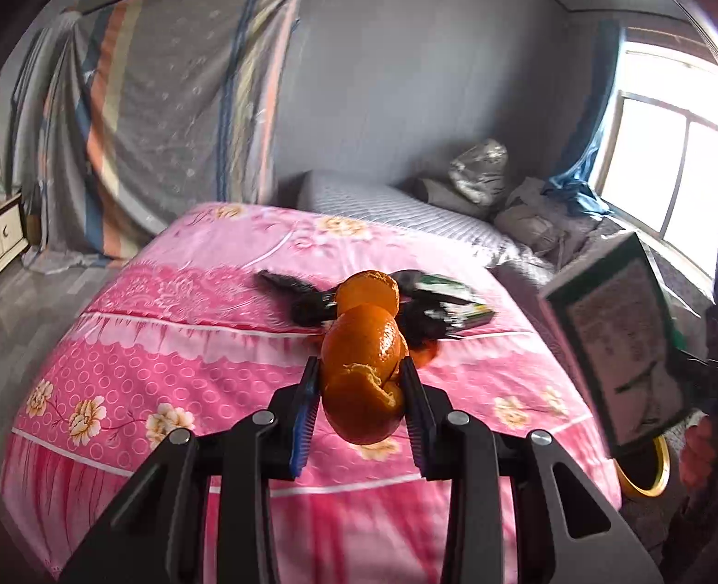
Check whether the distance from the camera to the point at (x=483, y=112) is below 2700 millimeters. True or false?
True.
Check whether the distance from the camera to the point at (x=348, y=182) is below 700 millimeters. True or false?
False.
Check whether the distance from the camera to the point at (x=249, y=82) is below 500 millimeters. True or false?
False.
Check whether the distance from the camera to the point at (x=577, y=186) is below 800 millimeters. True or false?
False.
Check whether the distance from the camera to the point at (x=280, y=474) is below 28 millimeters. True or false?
False.
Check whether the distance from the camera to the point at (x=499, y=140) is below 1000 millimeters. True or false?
False.
